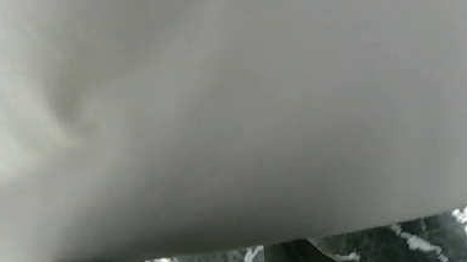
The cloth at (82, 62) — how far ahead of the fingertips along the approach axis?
10 mm
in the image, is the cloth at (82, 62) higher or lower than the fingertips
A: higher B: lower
A: higher
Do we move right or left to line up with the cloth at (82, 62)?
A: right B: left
B: left
